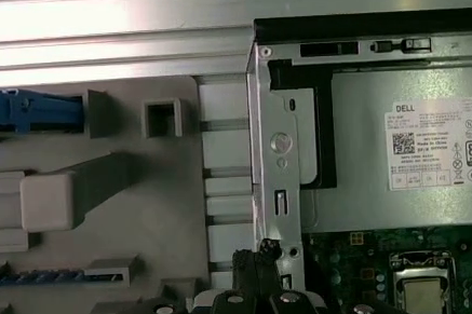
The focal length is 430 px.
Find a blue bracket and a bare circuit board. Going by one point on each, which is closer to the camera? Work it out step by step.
Blue bracket: at (4, 110), depth ≈ 21.4 cm
Bare circuit board: at (364, 263), depth ≈ 33.9 cm
Compare the depths: 21.4 < 33.9
Closer: blue bracket
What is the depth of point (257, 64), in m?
0.198
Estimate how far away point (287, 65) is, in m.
0.196
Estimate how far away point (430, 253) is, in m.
0.339
